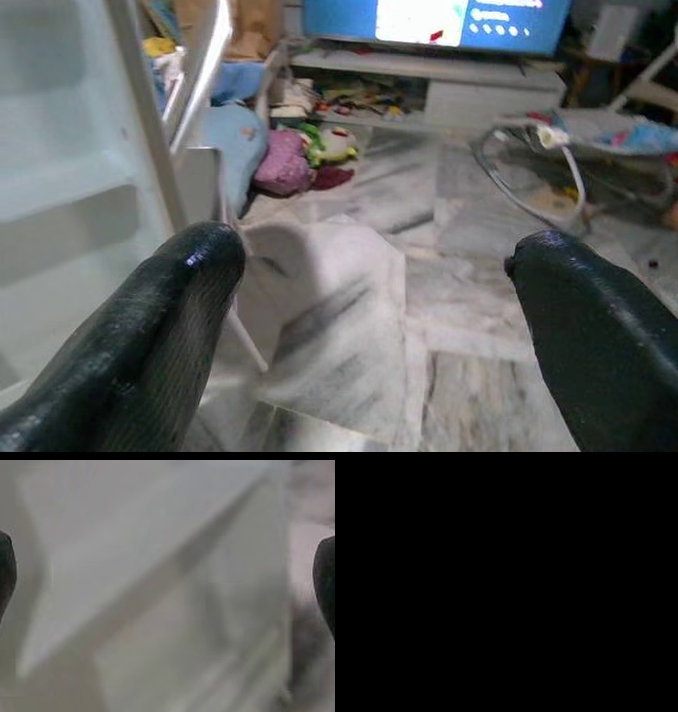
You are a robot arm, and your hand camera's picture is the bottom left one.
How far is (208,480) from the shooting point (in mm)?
511

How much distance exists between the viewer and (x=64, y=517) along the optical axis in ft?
1.35

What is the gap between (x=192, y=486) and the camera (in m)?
0.50

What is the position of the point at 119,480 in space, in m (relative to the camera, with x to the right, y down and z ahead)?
(-0.045, -0.099, 0.445)

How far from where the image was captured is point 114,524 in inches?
17.92

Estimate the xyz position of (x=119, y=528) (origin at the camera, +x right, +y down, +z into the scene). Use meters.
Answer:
(-0.046, -0.055, 0.458)

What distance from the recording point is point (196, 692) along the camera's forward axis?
701 mm

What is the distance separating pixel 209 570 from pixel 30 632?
279 millimetres

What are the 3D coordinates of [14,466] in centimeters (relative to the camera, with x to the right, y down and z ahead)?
(-11.5, -8.9, 34.7)

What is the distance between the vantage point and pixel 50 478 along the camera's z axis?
0.38 metres

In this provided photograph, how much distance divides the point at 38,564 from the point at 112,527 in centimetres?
8.4

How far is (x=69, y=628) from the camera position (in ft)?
1.37

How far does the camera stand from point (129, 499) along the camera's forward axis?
1.518 feet

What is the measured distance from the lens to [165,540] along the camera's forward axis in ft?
1.54
